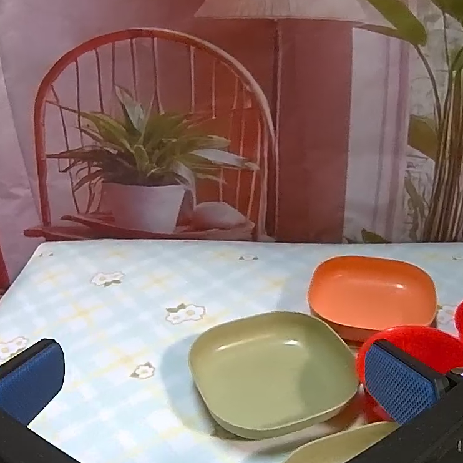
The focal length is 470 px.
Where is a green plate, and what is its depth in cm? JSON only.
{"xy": [271, 372], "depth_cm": 44.6}
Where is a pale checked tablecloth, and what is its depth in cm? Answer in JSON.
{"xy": [120, 303], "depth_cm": 57.9}
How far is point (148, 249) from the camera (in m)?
0.709
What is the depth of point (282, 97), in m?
0.666
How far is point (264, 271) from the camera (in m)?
0.629
